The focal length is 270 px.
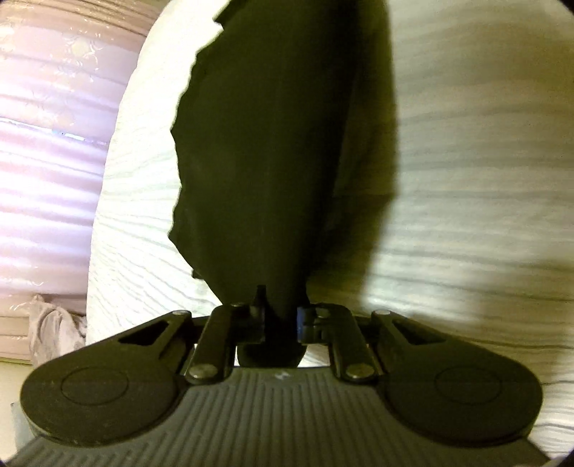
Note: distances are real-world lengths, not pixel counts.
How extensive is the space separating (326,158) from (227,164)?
9.7 cm

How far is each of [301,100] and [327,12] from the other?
2.72 inches

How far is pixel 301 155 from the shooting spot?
133mm

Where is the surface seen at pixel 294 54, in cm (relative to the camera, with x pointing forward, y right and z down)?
(13.0, 0.5, -10.8)

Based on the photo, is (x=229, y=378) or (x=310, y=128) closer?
(x=229, y=378)

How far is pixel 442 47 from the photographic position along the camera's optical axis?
0.107 metres

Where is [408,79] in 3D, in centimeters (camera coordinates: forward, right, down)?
(12.5, 7.3, -9.3)

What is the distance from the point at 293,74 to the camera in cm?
13.1

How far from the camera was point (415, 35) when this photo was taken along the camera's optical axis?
0.118m

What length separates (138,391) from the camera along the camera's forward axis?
51mm

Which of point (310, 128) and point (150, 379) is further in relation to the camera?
point (310, 128)

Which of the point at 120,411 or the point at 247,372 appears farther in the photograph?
the point at 247,372

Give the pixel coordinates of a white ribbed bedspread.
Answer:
(466, 215)

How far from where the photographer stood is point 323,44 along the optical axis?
12.5 centimetres

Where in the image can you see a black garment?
(265, 151)

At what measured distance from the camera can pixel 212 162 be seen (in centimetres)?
21.4

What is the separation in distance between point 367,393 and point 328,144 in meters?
0.116

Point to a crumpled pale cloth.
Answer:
[53, 330]

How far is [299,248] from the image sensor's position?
13.5 centimetres
